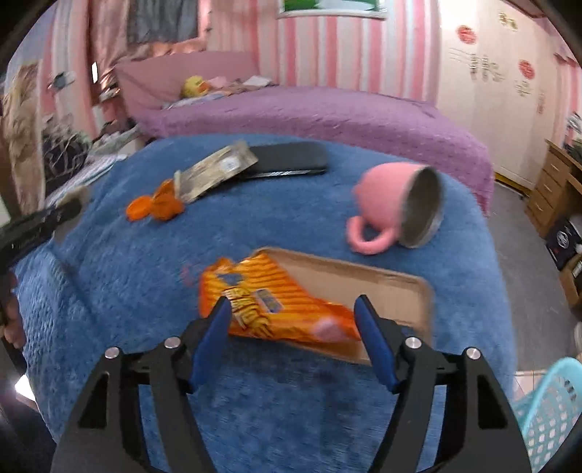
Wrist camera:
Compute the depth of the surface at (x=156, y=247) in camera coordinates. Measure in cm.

20.7cm

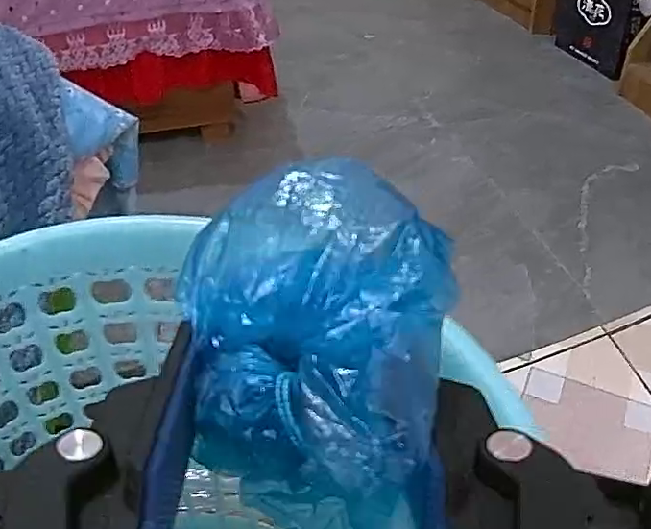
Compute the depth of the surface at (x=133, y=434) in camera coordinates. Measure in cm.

8.2cm

